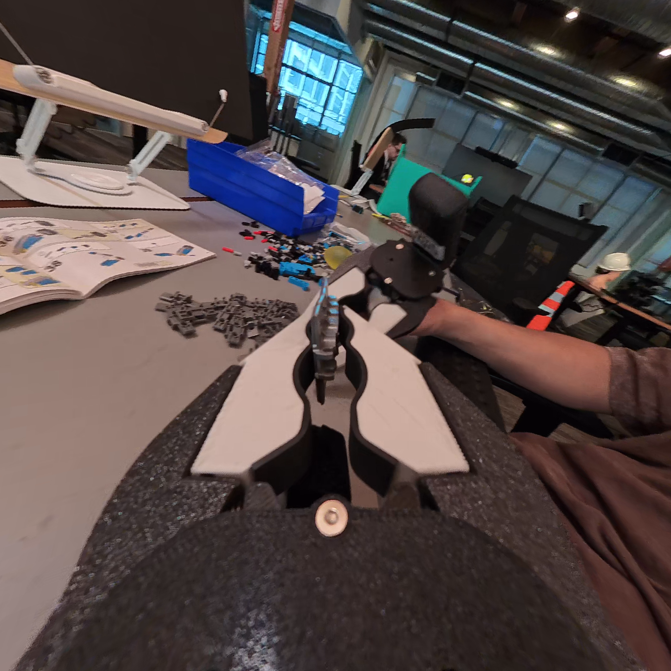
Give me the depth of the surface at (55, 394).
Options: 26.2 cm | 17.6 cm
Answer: 17.6 cm
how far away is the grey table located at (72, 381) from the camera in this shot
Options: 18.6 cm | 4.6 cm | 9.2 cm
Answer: 18.6 cm
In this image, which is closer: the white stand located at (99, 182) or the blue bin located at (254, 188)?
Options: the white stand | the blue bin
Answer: the white stand
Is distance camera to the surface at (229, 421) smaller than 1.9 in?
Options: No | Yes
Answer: No
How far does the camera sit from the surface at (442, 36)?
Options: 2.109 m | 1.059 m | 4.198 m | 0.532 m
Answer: 4.198 m
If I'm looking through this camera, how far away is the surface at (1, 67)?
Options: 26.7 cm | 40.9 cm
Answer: 26.7 cm
